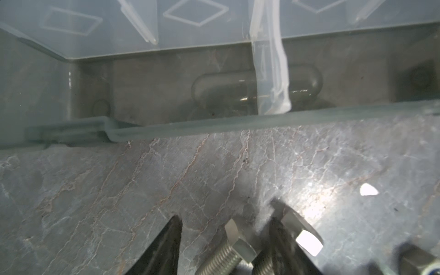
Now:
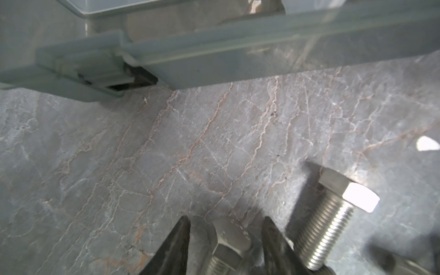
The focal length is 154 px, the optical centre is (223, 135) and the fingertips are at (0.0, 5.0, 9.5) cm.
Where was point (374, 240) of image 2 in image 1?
[325, 270]
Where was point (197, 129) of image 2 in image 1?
[178, 172]
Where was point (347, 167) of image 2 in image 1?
[306, 208]
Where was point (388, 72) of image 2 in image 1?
[339, 128]
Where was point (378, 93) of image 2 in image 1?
[332, 146]
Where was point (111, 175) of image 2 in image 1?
[94, 213]
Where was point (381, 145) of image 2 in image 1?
[333, 190]
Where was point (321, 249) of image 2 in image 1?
out of view
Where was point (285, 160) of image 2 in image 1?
[255, 201]
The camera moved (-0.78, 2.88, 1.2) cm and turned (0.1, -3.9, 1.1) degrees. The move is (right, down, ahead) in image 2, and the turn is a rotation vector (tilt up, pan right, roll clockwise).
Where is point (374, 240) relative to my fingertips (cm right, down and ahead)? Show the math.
Same point in image 1: (325, 270)
Lens distortion: small, but non-square pixels can throw off triangulation
Depth by eye ~ 8.7 cm
Right of the camera ~ 8.5 cm
Down from the camera ~ 5.6 cm
Offset = (right, down, depth) - fingertips = (8.5, 5.6, 8.7) - (0.0, 5.0, 9.5) = (8.5, 0.6, -0.8) cm
Would closing now pinch that exact spot? no
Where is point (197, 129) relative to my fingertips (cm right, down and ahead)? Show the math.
Same point in image 1: (178, 172)
Lens distortion: small
With the camera's turn undone = (178, 172) rotated by (-0.1, 3.9, -1.1) degrees = (190, 172)
Shift in y = 172 - 129 = 43 px
Pixels from centre = 172 - 135 = 37 px
Depth = (focal length * move down - pixels from centre * move ahead) / shift = (154 * 2.88 - 37 * 1.2) / 43 = (443.52 - 44.4) / 43 = 399.12 / 43 = 9.3 cm
Right of the camera = (x - centre x) * depth / focal length = (197 - 223) * 9.3 / 154 = -1.6 cm
Down from the camera = (y - centre y) * depth / focal length = (129 - 135) * 9.3 / 154 = -0.4 cm
Offset = (right, down, depth) - fingertips = (-1.6, -0.4, 9.3) - (0.0, 5.0, 9.5) = (-1.6, -5.4, -0.2) cm
Would closing now pinch that exact spot? no
